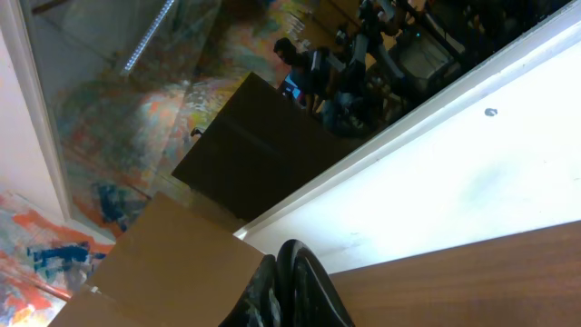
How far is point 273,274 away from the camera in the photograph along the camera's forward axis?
0.259 ft

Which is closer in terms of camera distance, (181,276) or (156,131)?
(181,276)

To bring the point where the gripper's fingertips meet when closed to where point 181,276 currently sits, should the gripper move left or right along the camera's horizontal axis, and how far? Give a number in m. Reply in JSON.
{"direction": "left", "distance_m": 0.392}

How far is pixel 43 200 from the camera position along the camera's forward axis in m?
2.06

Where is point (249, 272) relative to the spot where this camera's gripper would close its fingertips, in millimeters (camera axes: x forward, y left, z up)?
(1118, 159, -419)

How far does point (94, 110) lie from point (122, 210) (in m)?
0.81

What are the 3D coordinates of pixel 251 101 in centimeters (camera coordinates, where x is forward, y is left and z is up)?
(135.0, 16.9, 28.2)

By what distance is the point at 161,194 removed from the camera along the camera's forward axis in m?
1.16

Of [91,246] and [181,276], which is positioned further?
[91,246]

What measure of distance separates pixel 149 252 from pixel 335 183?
73.0 cm

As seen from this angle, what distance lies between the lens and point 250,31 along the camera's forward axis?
3.06 meters

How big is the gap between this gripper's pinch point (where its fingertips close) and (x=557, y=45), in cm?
52.6

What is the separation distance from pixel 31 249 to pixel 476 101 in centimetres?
269.3

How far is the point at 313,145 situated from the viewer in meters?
1.45

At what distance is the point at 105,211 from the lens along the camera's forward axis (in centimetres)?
220.4

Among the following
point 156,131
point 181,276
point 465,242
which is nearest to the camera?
point 465,242

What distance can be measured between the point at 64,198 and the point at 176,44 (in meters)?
1.66

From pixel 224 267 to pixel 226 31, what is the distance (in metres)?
2.59

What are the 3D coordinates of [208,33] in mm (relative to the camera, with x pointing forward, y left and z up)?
(2956, 801, 1306)

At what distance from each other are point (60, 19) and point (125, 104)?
749 millimetres

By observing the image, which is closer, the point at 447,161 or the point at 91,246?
the point at 447,161

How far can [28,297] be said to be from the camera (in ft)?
6.29

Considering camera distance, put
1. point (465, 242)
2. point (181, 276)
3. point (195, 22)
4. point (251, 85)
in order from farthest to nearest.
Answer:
point (195, 22), point (251, 85), point (181, 276), point (465, 242)

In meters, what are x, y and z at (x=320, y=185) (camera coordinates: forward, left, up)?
(0.825, -0.090, -0.064)

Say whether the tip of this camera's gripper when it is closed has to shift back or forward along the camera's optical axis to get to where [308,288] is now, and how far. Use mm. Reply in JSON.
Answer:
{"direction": "back", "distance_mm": 24}

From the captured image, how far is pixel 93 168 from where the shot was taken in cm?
221.9

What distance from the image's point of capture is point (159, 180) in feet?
8.01
